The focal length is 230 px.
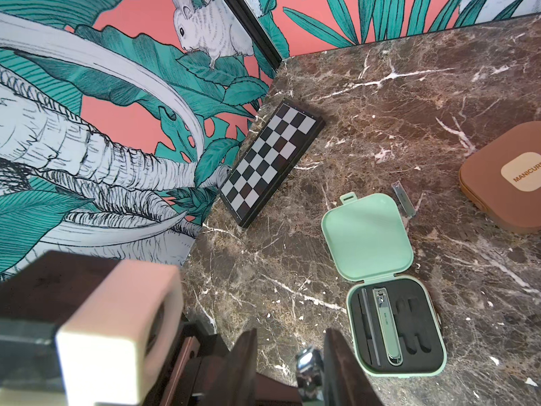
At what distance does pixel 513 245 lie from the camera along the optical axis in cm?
24.6

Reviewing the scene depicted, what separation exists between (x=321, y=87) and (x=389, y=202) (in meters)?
0.365

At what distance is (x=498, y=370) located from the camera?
221 mm

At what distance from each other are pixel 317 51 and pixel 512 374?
69.4 centimetres

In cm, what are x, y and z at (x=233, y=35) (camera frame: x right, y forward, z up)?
(-9.8, 64.0, 42.6)

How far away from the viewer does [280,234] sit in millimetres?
467

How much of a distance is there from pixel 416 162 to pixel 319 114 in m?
0.243

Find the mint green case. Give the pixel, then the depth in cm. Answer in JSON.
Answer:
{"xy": [367, 235], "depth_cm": 30.7}

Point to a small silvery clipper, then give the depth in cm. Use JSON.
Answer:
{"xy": [403, 199], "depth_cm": 33.5}

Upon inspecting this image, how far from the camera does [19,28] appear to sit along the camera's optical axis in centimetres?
40.6

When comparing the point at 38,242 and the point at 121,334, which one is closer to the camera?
the point at 121,334

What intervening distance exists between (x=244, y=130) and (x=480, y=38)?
1.874 ft

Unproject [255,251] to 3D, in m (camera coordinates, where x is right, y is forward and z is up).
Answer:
(-0.029, 0.493, -0.099)

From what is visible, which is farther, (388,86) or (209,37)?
(209,37)

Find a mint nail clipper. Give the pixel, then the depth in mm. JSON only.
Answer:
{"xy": [388, 323], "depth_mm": 285}

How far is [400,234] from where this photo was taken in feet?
0.939

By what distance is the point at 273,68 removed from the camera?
0.734 m

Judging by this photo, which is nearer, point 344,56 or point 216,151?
point 344,56

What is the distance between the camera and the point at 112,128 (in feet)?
1.690

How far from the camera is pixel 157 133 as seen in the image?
0.574 meters
